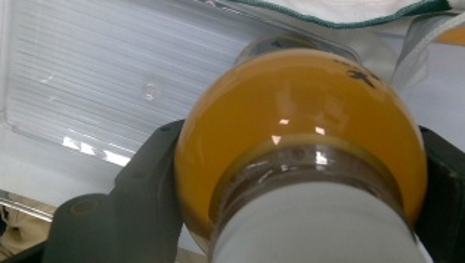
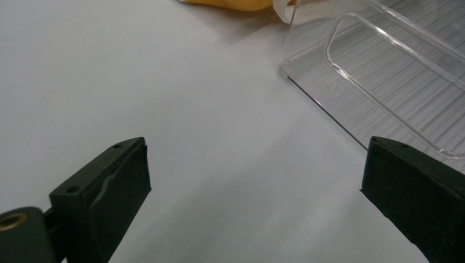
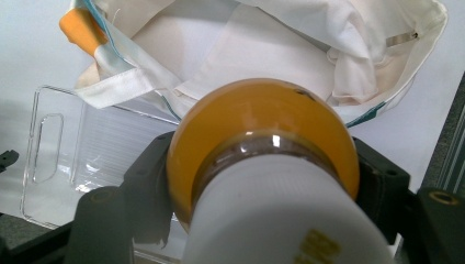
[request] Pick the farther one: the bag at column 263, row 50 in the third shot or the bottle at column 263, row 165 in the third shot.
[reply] bag
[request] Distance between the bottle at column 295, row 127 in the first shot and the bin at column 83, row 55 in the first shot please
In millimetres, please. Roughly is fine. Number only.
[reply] 231
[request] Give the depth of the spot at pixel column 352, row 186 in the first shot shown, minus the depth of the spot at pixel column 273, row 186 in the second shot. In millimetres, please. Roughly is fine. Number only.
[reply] -79
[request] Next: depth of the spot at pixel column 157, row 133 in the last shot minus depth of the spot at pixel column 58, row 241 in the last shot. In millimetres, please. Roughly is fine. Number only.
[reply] 254
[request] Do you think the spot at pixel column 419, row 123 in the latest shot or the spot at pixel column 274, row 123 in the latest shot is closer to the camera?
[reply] spot at pixel column 274, row 123 in the latest shot
